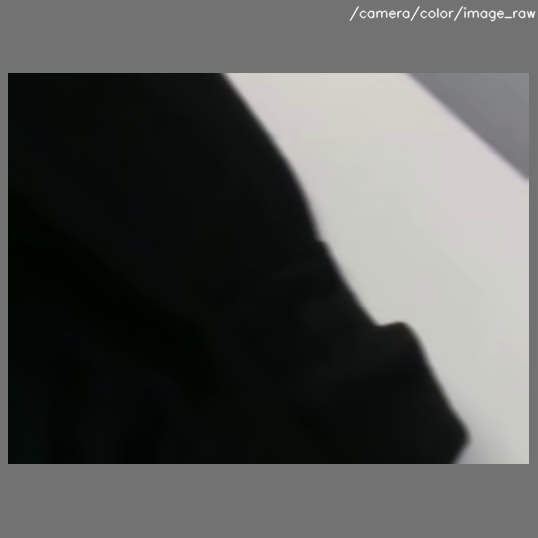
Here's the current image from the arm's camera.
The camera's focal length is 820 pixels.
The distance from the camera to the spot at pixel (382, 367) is 24.2cm.
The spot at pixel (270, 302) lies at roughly 24.7cm from the camera.
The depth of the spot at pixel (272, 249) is 25.3cm.
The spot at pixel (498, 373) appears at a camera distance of 26.5cm.
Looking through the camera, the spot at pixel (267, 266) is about 25.1cm away.
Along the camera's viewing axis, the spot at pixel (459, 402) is 26.0cm out.
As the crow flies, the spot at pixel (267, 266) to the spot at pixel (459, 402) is 7.5cm.
